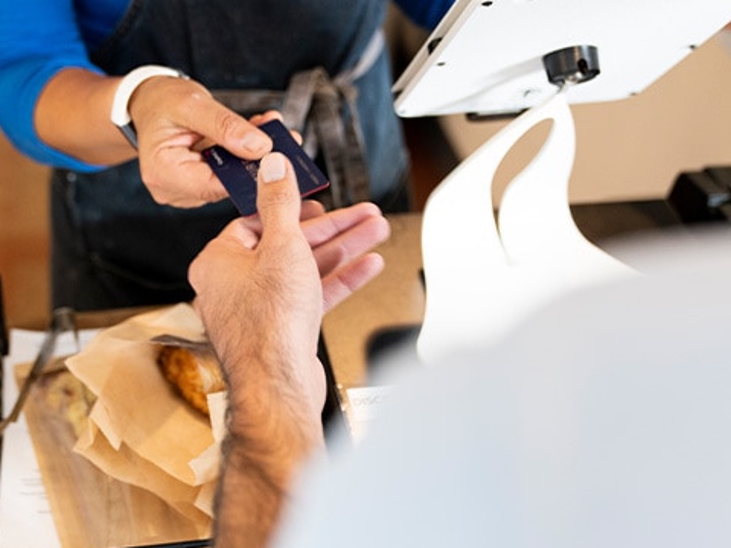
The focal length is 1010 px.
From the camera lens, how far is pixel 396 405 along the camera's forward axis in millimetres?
331

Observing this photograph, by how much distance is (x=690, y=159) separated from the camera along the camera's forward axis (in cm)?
148

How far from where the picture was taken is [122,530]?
0.74 m

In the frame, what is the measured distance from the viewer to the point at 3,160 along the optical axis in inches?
98.7

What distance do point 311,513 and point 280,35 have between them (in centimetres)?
78

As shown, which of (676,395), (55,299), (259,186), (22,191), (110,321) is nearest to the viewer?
(676,395)

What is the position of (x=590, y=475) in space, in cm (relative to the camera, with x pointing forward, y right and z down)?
(32, 7, 6)

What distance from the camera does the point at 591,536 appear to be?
329 millimetres

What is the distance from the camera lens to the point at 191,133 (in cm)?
83

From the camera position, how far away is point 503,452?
0.33 meters

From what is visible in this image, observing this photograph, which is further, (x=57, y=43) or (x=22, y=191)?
(x=22, y=191)

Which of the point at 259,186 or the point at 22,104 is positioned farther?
the point at 22,104

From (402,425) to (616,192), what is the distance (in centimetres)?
141

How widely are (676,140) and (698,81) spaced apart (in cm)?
10

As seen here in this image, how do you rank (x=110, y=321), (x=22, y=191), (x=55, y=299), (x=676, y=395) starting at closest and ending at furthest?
(x=676, y=395), (x=110, y=321), (x=55, y=299), (x=22, y=191)

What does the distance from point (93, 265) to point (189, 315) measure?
0.37m

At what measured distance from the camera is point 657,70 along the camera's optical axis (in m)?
0.85

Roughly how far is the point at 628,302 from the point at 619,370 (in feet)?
0.07

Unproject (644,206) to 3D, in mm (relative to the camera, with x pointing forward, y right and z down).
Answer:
(1004, 278, -67)

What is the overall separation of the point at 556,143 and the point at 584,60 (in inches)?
2.7

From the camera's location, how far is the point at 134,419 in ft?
2.55

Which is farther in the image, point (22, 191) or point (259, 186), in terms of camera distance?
point (22, 191)

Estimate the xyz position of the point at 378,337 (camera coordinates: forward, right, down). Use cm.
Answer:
(82, 1, 5)
